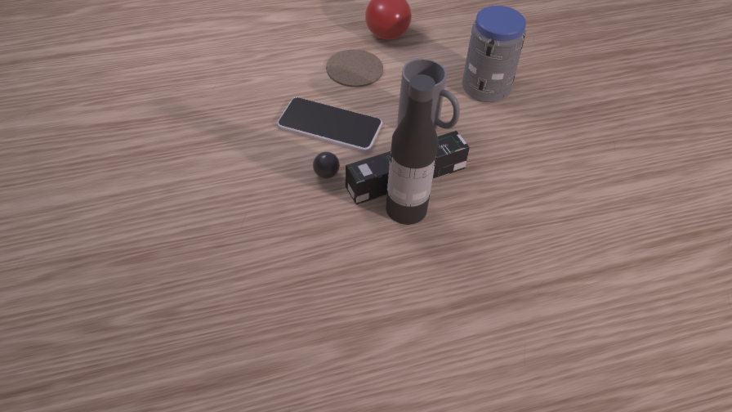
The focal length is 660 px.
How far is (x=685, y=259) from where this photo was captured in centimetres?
91.8

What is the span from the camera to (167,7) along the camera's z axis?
1262 mm

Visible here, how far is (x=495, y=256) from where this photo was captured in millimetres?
910

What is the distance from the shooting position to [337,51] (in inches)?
46.93

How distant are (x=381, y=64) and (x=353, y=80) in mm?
68

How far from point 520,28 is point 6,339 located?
830mm

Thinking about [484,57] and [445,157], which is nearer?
[445,157]

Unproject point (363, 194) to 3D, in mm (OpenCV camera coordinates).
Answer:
(-3, -16, 951)

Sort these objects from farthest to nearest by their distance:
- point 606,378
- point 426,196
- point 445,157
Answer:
point 445,157, point 426,196, point 606,378

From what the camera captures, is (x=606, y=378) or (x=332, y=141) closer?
(x=606, y=378)

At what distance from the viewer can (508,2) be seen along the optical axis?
131.5cm

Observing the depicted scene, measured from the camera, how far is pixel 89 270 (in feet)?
2.862

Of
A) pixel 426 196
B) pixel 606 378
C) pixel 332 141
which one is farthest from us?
pixel 332 141

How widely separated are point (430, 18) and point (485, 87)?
0.839 feet

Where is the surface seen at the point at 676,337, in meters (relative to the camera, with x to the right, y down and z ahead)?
(0.391, 0.166, 0.838)

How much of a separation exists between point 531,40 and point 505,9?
20.2 centimetres

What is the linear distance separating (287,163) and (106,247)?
0.934 feet

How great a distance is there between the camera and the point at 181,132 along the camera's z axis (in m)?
1.044

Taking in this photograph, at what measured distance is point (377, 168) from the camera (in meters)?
0.943

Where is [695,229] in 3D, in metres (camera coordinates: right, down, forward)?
(0.474, 0.033, 0.954)

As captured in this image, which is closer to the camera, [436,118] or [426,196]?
[426,196]

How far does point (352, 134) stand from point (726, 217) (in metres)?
0.568

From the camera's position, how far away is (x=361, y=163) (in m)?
0.949
